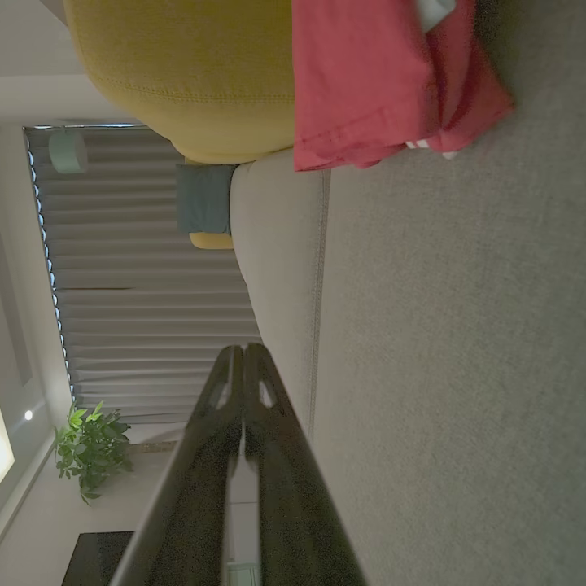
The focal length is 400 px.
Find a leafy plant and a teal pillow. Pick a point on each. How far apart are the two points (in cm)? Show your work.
Leafy plant: at (94, 442), depth ≈ 345.8 cm
Teal pillow: at (202, 181), depth ≈ 268.2 cm
Gap in the image plane ≈ 221.6 cm
Depth gap = 345.8 - 268.2 = 77.6 cm
Total distance = √(gap in the image plane² + depth gap²) = √(221.6² + 77.6²) = 234.8 cm
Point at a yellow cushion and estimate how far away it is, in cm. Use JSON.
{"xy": [184, 58], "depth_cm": 46.0}
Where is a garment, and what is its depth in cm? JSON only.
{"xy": [397, 86], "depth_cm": 15.4}
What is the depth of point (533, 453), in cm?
14.4
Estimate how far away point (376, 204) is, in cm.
25.7
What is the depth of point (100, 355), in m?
4.12
